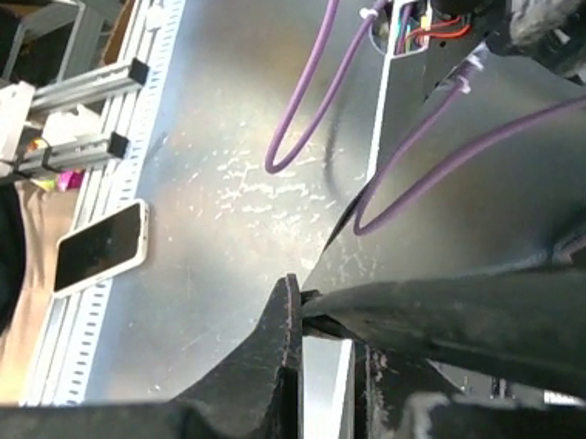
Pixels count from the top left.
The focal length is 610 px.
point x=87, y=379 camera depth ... 686 mm
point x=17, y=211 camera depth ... 1010 mm
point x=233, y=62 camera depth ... 708 mm
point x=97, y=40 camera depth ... 2331 mm
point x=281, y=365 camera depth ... 92 mm
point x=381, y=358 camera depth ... 93 mm
